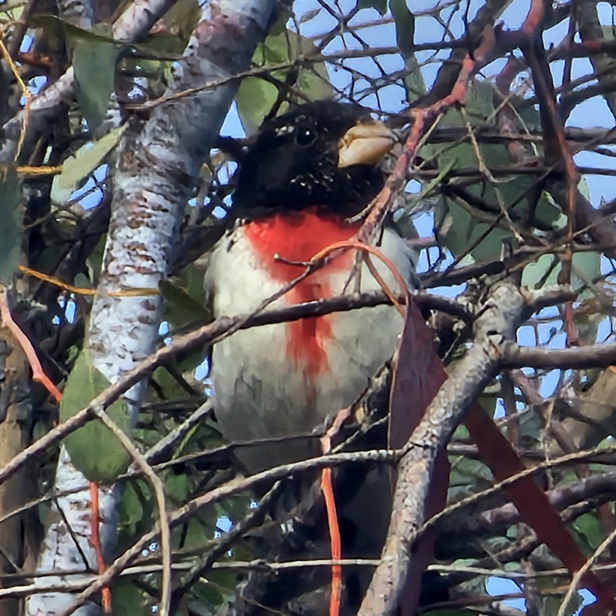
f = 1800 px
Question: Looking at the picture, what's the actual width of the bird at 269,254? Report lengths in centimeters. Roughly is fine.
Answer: 6cm.

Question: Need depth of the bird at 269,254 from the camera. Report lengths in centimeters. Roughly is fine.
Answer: 55cm.

